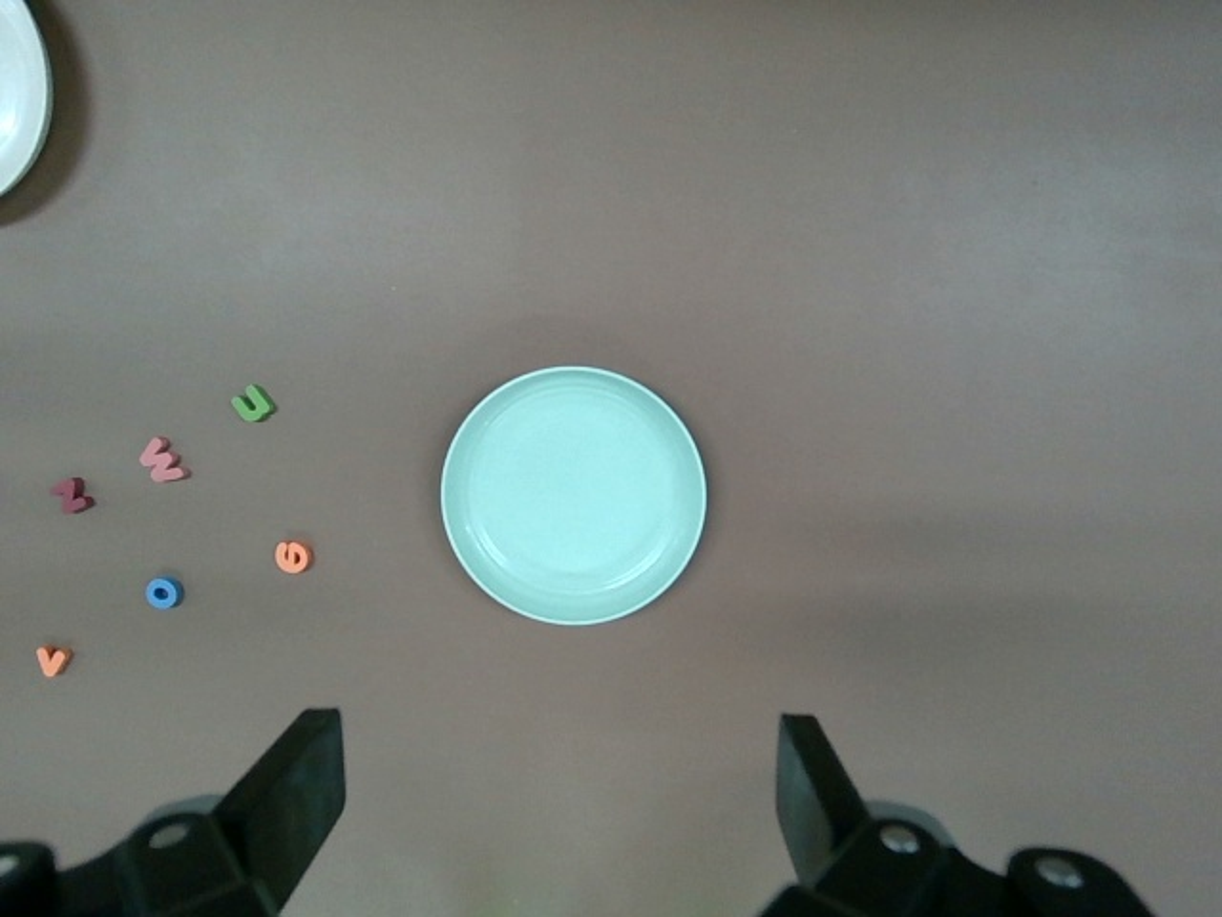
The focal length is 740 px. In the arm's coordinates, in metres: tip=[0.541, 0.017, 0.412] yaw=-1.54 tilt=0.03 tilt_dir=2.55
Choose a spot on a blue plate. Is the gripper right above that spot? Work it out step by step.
Blue plate: pixel (575, 472)
Where the gripper would land: (607, 462)
Error right in the image ≈ -0.025 m
Error up in the image ≈ -0.008 m
Image right, in the arm's axes = (cos(yaw), sin(yaw)) = (cos(-1.54), sin(-1.54)) = (0.031, -1.000)
Image up, in the arm's axes = (-sin(yaw), cos(yaw)) = (1.000, 0.031)
Move = error right × image right + error up × image up = -0.025 × (0.031, -1.000) + (-0.008) × (1.000, 0.031) = (-0.009, 0.025) m
New position = tip + move = (0.541, 0.017) + (-0.009, 0.025) = (0.532, 0.042) m
Distance to move = √((-0.009)² + 0.025²) = 0.027 m
Lined up (within 0.02 m)? 0.027 ≥ 0.02, so no
